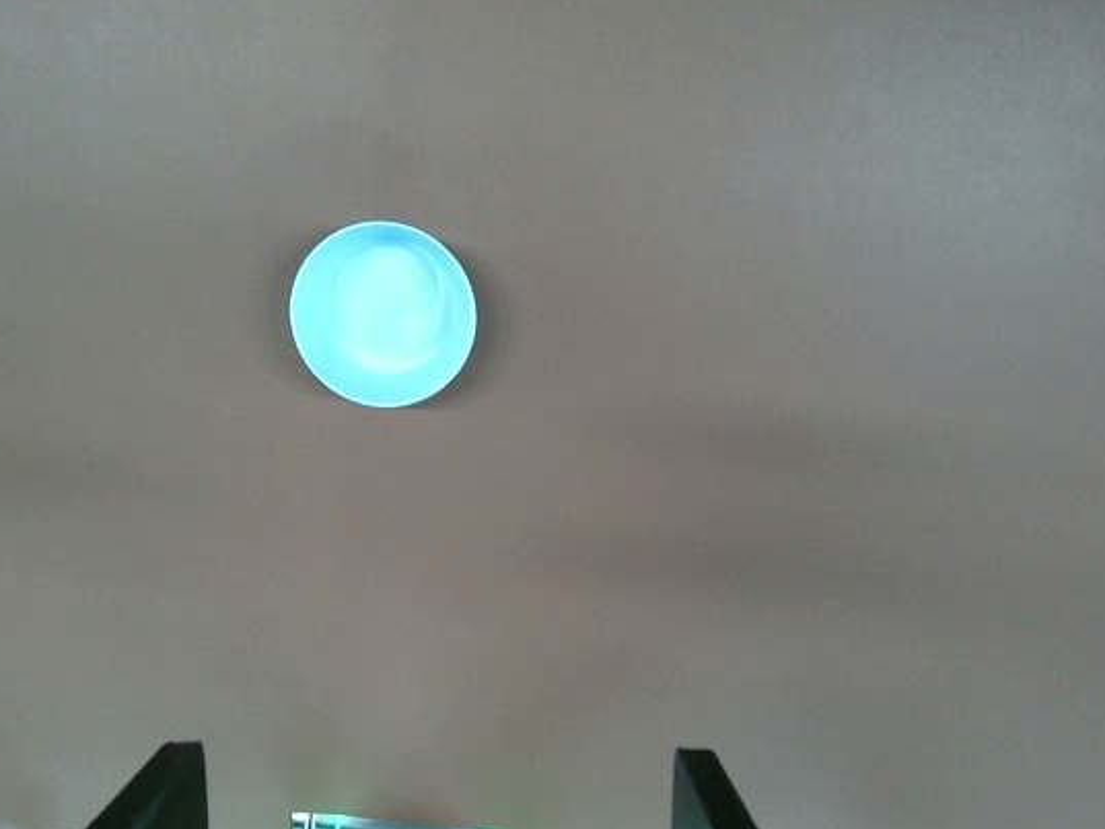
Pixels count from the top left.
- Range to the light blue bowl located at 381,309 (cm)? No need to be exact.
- 56 cm
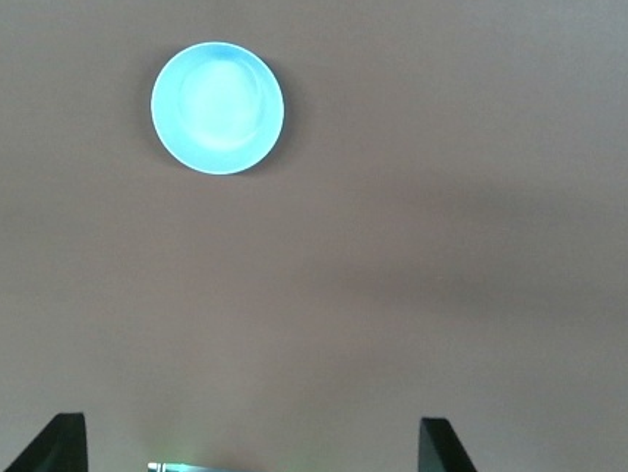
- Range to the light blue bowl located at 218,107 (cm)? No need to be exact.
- 56 cm
